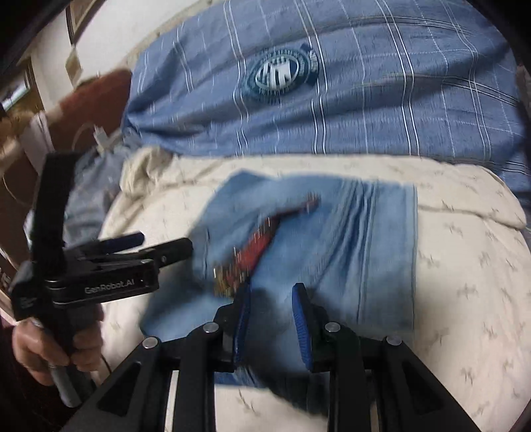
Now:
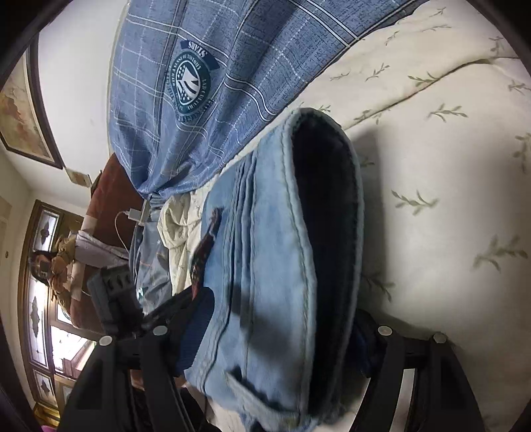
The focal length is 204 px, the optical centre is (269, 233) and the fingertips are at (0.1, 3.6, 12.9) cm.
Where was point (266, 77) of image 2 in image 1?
[339, 124]
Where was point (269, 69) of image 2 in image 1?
[346, 121]
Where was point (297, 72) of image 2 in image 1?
[367, 143]
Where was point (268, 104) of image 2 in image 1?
[328, 144]
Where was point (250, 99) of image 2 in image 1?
[312, 127]
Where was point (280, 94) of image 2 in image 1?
[343, 144]
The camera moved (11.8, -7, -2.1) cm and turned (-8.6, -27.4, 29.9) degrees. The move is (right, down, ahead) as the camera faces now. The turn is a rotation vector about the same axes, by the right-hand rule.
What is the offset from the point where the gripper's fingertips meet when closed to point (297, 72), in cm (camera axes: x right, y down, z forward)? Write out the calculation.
Match in image 1: (367, 143)
Lens distortion: noticeable, but triangulation still works here
Corrected for the turn = (367, 143) rotated by (8.6, 27.4, -29.9) degrees = (440, -36)
Parallax in x = 440 - 297 = 143 px
Pixels from centre = 440 - 269 = 171 px
Depth = (focal length * move right - pixels from centre * move ahead) / parallax = (204 * 11.8 - 171 * (-2.1)) / 143 = (2407.2 - (-359.1)) / 143 = 2766.3 / 143 = 19.3 cm
Right of the camera: about 3.6 cm
Down from the camera: about -19.9 cm
Offset = (right, down, depth) - fingertips = (3.6, -19.9, 19.3) - (0.1, 3.6, 12.9) = (3.5, -23.5, 6.4) cm
Between the fingers? no
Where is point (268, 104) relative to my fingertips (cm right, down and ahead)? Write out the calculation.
Match in image 1: (328, 144)
Lens distortion: noticeable, but triangulation still works here
Corrected for the turn = (328, 144) rotated by (8.6, 27.4, -29.9) degrees = (379, 22)
Parallax in x = 379 - 268 = 111 px
Pixels from centre = 379 - 269 = 110 px
Depth = (focal length * move right - pixels from centre * move ahead) / parallax = (204 * 11.8 - 110 * (-2.1)) / 111 = (2407.2 - (-231)) / 111 = 2638.2 / 111 = 23.8 cm
Right of the camera: about -0.1 cm
Down from the camera: about -17.6 cm
Offset = (right, down, depth) - fingertips = (-0.1, -17.6, 23.8) - (0.1, 3.6, 12.9) = (-0.2, -21.2, 10.9) cm
Between the fingers? no
